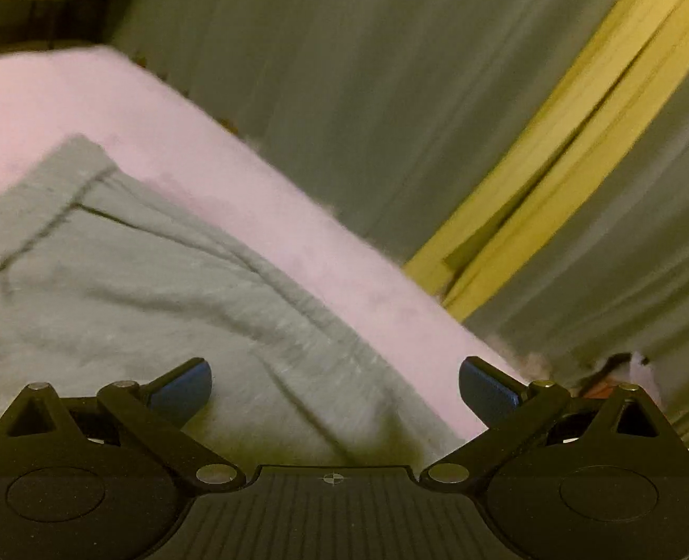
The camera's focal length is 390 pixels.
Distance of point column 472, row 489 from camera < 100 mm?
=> Yes
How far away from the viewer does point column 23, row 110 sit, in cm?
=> I'd say 23.6 cm.
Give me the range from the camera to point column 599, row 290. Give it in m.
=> 0.846 m, roughly.
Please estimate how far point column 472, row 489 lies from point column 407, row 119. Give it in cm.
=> It comes to 87.6 cm.
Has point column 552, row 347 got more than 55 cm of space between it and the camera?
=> Yes
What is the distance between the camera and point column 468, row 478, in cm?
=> It's roughly 6.2 cm from the lens.
